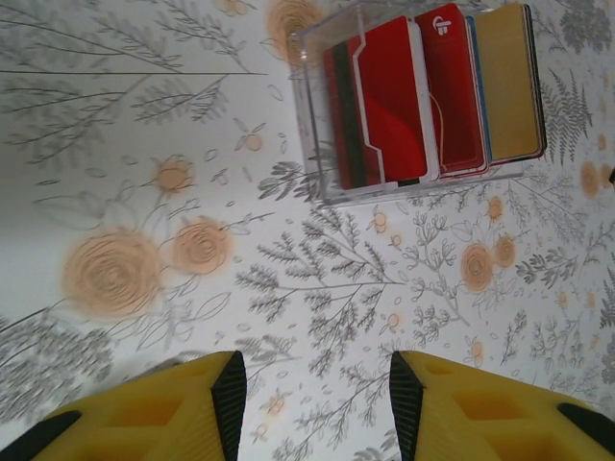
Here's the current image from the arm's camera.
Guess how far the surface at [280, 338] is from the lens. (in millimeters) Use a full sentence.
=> The estimated depth of the surface at [280, 338] from the camera is 212 millimeters.
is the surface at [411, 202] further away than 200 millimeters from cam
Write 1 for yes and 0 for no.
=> 1
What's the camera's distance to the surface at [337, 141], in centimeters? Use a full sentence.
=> The camera is separated from the surface at [337, 141] by 22.8 centimeters.
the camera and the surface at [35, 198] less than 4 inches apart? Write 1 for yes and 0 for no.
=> 0
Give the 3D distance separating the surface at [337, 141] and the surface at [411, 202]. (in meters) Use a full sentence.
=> From the surface at [337, 141] to the surface at [411, 202] it is 0.077 meters.
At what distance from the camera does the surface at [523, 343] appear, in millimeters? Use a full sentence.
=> The surface at [523, 343] has a depth from the camera of 331 millimeters.
